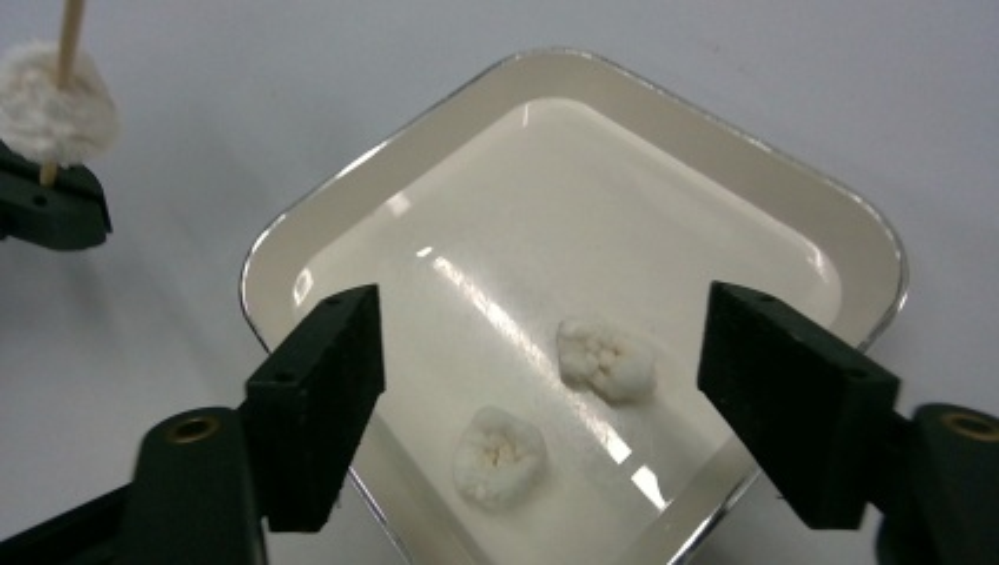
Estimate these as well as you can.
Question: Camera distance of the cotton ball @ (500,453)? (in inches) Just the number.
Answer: 4.9

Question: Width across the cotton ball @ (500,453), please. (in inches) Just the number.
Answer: 0.8

